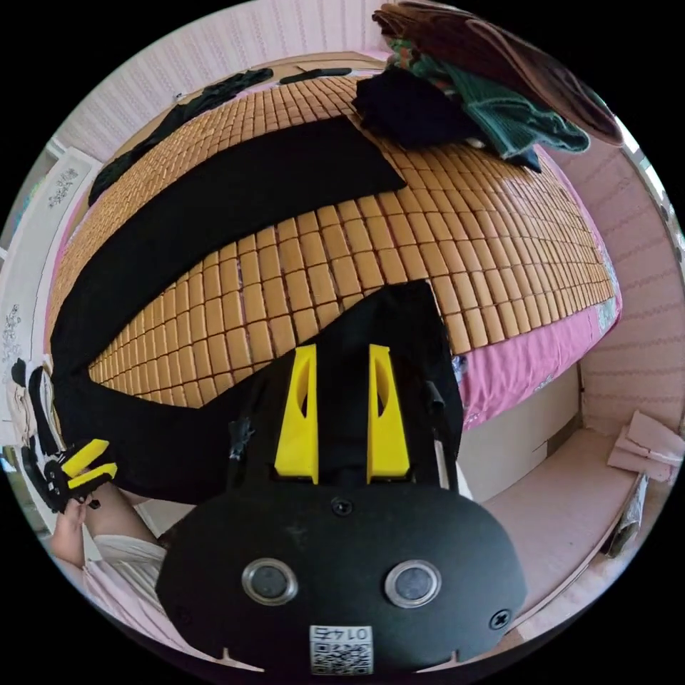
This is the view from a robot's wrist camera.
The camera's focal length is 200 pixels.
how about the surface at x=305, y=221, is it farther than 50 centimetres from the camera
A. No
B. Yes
A
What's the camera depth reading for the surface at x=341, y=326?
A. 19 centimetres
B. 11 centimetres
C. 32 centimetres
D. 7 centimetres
A
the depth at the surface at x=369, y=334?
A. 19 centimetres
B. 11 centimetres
A
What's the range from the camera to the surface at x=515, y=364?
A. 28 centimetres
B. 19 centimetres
B
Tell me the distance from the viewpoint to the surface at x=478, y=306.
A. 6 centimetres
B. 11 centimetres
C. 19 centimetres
C
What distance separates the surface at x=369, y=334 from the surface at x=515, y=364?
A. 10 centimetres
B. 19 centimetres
B
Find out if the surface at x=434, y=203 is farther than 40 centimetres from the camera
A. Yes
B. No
B
